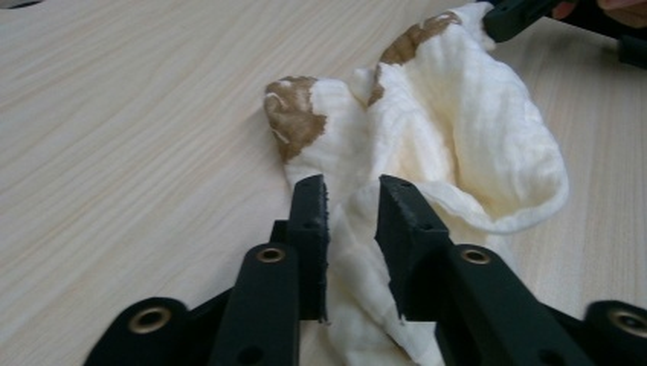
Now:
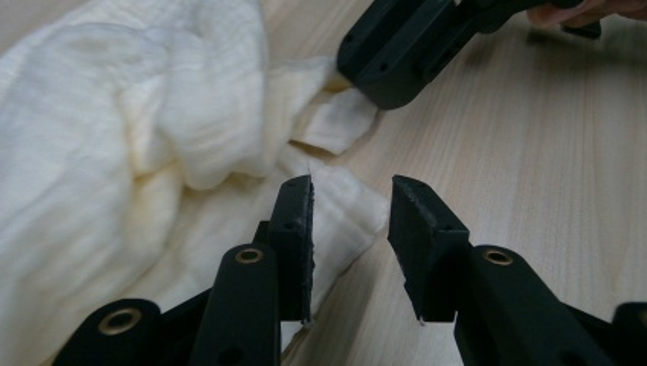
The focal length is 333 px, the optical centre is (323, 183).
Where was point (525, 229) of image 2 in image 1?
[599, 195]
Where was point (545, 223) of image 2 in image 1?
[613, 193]
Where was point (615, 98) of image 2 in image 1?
out of view
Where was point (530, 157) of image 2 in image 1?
[599, 150]
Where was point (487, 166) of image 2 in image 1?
[567, 152]
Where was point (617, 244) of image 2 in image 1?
out of view
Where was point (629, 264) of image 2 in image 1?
out of view
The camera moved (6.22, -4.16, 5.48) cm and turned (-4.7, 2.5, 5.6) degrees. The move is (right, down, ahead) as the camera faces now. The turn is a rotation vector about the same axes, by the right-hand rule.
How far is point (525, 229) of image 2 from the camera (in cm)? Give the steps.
Match in image 1: (599, 195)
Lens distortion: small
Without the rotation = (599, 195) rotated by (4.7, -2.5, -5.6) degrees = (575, 142)
Shift in y = 142 - 229 = -87 px
Pixels from centre = 142 - 183 = -41 px
Depth = (focal length * move down - pixels from centre * move ahead) / shift = (333 * (-4.16) - (-41) * 5.48) / (-87) = (-1385.28 - (-224.68)) / (-87) = -1160.6 / (-87) = 13.3 cm
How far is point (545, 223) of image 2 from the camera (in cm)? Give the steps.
Match in image 1: (613, 193)
Lens distortion: small
Without the rotation = (613, 193) rotated by (4.7, -2.5, -5.6) degrees = (588, 139)
Shift in y = 139 - 223 = -84 px
Pixels from centre = 139 - 183 = -44 px
Depth = (focal length * move down - pixels from centre * move ahead) / shift = (333 * (-4.16) - (-44) * 5.48) / (-84) = (-1385.28 - (-241.12)) / (-84) = -1144.16 / (-84) = 13.6 cm
